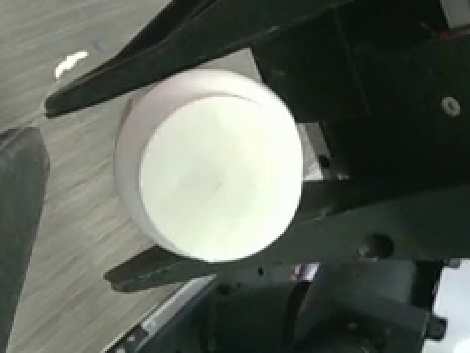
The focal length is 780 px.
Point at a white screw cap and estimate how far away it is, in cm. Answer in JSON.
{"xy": [211, 149], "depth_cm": 18.3}
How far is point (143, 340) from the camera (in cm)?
43.8
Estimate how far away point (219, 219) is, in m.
0.185
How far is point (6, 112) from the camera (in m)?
0.400
